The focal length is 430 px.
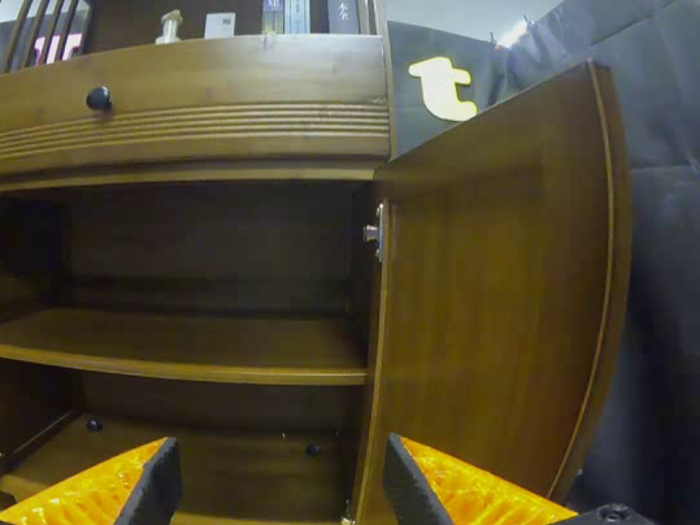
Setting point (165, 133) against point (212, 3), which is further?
point (212, 3)

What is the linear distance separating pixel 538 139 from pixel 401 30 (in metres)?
1.261

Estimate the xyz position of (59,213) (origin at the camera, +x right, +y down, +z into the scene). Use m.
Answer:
(-0.539, -0.109, 0.638)

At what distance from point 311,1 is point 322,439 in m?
0.847

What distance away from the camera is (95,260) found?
0.671 m

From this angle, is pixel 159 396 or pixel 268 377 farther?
pixel 159 396

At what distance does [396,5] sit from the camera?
3.680 ft

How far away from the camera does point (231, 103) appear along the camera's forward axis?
0.353 metres

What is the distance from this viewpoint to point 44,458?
50.0cm

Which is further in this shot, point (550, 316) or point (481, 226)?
point (481, 226)

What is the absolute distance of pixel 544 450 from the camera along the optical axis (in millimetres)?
128

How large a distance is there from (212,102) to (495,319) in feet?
1.070

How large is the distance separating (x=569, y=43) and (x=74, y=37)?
3.930ft

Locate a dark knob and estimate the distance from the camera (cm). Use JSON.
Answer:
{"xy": [96, 99], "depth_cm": 32.3}

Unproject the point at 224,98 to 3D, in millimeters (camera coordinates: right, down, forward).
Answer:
(-113, -177, 352)

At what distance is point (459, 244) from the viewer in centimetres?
22.3

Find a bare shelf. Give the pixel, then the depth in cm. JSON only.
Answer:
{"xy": [175, 343], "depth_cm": 47.3}

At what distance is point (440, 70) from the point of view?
3.771 feet

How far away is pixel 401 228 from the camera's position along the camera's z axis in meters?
0.327
